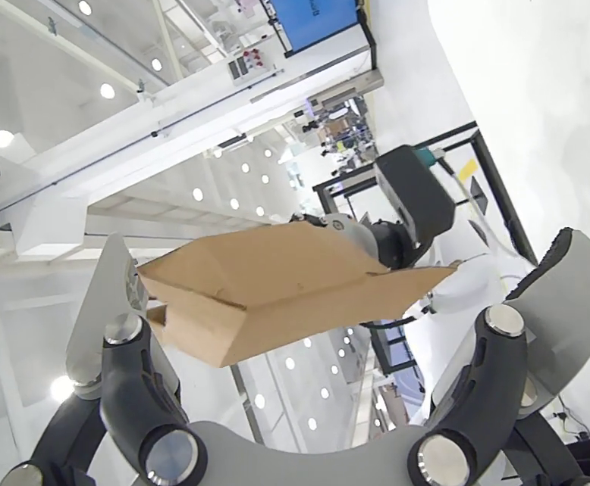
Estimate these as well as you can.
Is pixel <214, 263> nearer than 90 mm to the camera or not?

No.

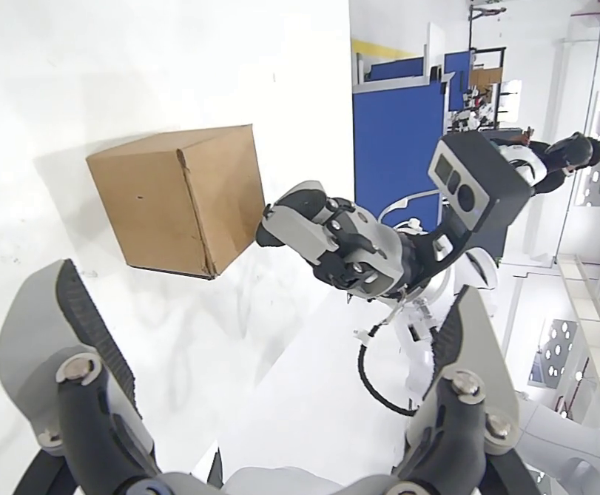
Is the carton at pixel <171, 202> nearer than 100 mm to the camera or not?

No.

